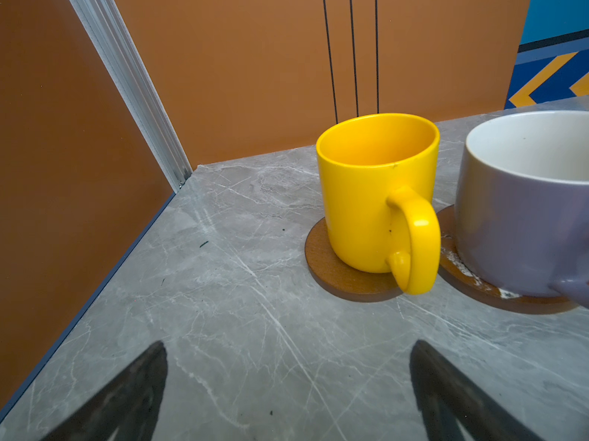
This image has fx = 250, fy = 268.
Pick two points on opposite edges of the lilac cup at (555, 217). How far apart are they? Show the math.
True size ≈ 11.3 cm
Edge pixels: (555, 110), (555, 295)
Size in pixels = 295 − 110 = 185 px
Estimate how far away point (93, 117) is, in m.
0.377
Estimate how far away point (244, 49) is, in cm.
41.5
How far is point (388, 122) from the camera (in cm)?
20.1
